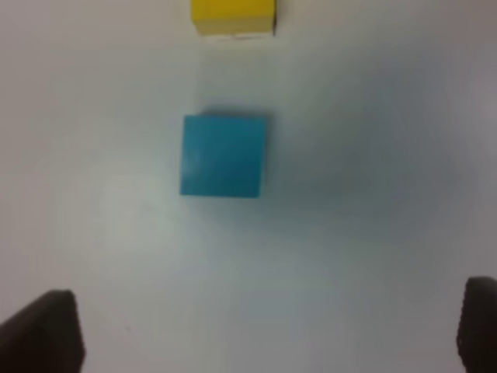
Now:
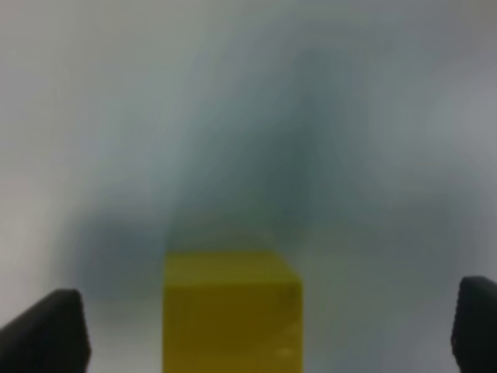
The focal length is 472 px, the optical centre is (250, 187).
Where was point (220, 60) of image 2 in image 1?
out of view
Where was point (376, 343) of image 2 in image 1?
[331, 30]
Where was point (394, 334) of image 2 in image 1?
[344, 23]
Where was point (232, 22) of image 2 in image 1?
out of view
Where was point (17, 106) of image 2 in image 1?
out of view
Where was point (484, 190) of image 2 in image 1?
out of view
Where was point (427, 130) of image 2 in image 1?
out of view
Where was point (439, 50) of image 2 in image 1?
out of view
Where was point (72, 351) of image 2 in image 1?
on the gripper
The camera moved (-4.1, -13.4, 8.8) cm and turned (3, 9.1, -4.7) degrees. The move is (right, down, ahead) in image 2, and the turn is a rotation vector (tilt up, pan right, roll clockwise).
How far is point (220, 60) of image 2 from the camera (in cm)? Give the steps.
In image 1: out of view, so can't triangulate
Depth by eye ≈ 17.6 cm
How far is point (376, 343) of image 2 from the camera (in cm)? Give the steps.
In image 1: (331, 30)
Lens distortion: small
With the camera's turn undone = (331, 30) rotated by (-3, -9.1, 4.7) degrees = (266, 63)
Disparity in y = 63 − 343 = -280 px
Pixels from centre = 63 − 187 = -124 px
Depth = (focal length × move down − pixels from centre × move ahead) / disparity = (472 × (-13.4) − (-124) × 8.8) / (-280) = (-6324.8 − (-1091.2)) / (-280) = -5233.6 / (-280) = 18.7 cm
